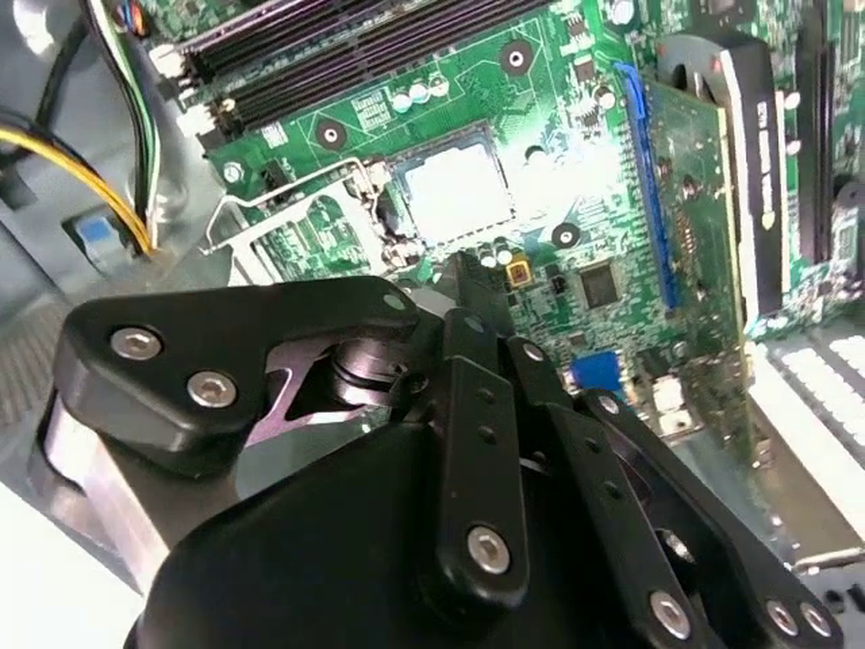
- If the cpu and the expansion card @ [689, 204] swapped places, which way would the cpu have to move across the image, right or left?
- right
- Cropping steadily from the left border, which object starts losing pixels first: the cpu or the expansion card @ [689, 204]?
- the cpu
